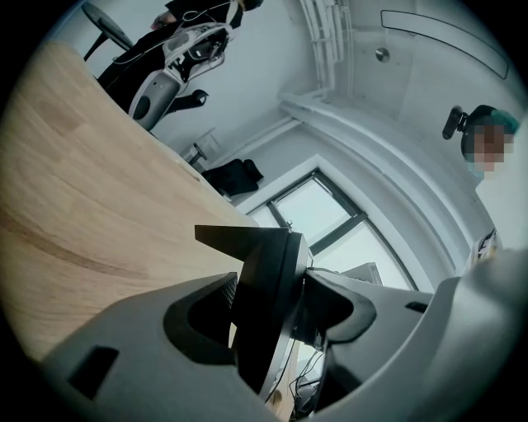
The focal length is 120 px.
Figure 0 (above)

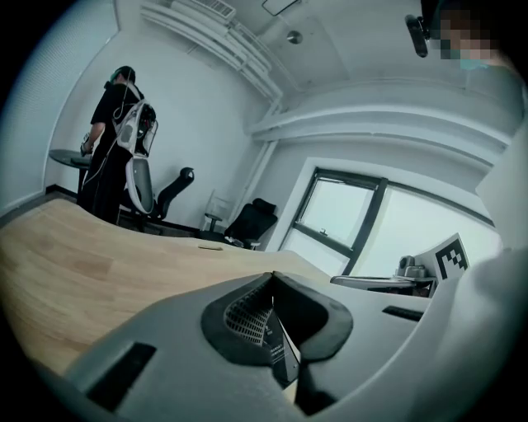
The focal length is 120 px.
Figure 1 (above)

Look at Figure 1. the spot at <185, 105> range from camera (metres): 1.26
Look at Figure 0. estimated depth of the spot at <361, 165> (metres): 1.24
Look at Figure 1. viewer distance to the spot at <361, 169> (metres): 1.16
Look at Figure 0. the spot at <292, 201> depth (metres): 1.72
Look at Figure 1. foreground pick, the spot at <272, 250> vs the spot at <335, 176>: spot at <335, 176>
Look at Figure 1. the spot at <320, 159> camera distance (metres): 1.44
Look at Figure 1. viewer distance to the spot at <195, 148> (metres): 1.61
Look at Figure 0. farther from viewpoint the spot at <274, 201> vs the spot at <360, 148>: spot at <274, 201>
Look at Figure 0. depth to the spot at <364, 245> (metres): 1.20
